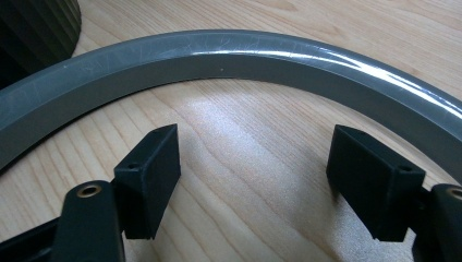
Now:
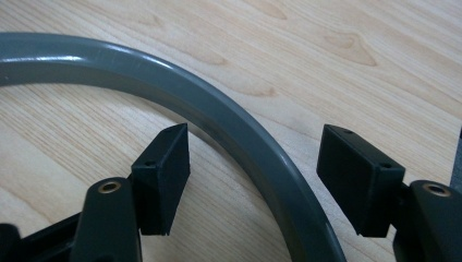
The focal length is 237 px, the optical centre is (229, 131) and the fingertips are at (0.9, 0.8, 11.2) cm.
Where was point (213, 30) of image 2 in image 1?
[395, 41]
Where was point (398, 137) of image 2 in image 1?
out of view
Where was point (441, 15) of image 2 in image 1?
out of view
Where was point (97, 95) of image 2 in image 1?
[294, 92]
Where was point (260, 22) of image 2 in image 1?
[447, 35]
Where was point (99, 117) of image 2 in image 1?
[299, 112]
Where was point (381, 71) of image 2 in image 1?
out of view
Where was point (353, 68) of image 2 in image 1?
out of view
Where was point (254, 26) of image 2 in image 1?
[441, 39]
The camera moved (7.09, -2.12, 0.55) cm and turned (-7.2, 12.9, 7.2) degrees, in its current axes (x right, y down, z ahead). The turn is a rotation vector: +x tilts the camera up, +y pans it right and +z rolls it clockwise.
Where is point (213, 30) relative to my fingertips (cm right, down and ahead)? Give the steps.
Same point in image 1: (395, 41)
Lens distortion: small
Corrected for the turn = (395, 41) rotated by (7.2, -12.9, -7.2) degrees = (319, 2)
Parallax in x = 319 - 213 = 106 px
Pixels from centre = 319 - 229 = 90 px
Depth = (focal length * move right - pixels from centre * move ahead) / parallax = (237 * 7.09 - 90 * 0.55) / 106 = (1680.33 - 49.5) / 106 = 1630.83 / 106 = 15.4 cm
Right of the camera = (x - centre x) * depth / focal length = (213 - 229) * 15.4 / 237 = -1.0 cm
Down from the camera = (y - centre y) * depth / focal length = (30 - 131) * 15.4 / 237 = -6.6 cm
Offset = (right, down, depth) - fingertips = (-1.0, -6.6, 15.4) - (0.9, 0.8, 11.2) = (-1.9, -7.4, 4.2) cm
If I closed now, would that point be between the fingertips? no
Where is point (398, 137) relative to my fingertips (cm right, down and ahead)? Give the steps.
Same point in image 1: out of view, so can't triangulate
Depth: about 13.7 cm
Right of the camera = (x - centre x) * depth / focal length = (398 - 229) * 13.7 / 237 = 9.8 cm
Down from the camera = (y - centre y) * depth / focal length = (137 - 131) * 13.7 / 237 = 0.3 cm
Offset = (right, down, depth) - fingertips = (9.8, 0.3, 13.7) - (0.9, 0.8, 11.2) = (8.9, -0.5, 2.5) cm
If I closed now, would that point be between the fingertips? no
